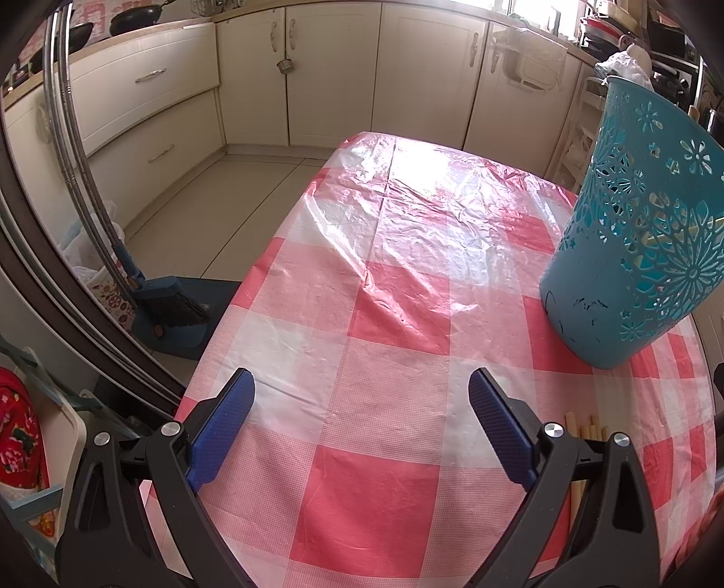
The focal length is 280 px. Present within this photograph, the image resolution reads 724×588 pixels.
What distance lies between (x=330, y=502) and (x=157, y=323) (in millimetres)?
554

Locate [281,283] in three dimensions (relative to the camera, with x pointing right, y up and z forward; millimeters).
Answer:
(-46, 6, 157)

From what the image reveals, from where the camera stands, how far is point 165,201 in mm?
926

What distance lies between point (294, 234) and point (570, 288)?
7.18 inches

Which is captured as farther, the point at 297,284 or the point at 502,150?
the point at 502,150

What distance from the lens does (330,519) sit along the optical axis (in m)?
0.084

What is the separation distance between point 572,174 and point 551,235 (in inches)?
31.00

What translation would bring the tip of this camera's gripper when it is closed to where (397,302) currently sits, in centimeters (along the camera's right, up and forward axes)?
(2.1, 3.0, 2.6)

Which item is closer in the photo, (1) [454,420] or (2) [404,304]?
(1) [454,420]

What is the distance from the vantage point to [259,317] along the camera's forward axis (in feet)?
0.464

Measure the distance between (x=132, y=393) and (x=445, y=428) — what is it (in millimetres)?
411

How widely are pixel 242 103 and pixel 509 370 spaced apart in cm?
135.5

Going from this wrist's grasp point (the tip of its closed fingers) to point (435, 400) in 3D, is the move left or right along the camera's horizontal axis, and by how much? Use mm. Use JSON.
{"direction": "right", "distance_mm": 36}

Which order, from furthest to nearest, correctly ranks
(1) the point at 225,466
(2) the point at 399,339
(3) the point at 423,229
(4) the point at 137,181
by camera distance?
(4) the point at 137,181, (3) the point at 423,229, (2) the point at 399,339, (1) the point at 225,466

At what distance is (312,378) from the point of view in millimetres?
125

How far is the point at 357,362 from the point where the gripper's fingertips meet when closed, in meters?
0.002

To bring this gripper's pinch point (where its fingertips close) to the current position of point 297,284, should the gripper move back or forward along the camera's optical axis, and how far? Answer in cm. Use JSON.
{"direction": "forward", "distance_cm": 2.7}

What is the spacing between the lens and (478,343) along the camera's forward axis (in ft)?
0.471

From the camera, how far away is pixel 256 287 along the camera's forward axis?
0.153 meters

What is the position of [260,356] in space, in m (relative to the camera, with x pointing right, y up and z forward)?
(-0.049, -0.031, 0.128)

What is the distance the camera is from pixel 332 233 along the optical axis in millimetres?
186

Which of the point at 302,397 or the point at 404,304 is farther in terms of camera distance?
the point at 404,304

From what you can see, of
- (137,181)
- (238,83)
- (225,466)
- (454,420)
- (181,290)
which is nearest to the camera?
(225,466)

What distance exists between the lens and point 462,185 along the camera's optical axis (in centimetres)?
25.2

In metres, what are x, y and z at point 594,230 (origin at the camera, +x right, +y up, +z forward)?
(0.127, 0.034, 0.108)

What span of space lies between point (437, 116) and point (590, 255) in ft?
3.260

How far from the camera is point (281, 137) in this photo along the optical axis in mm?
1078
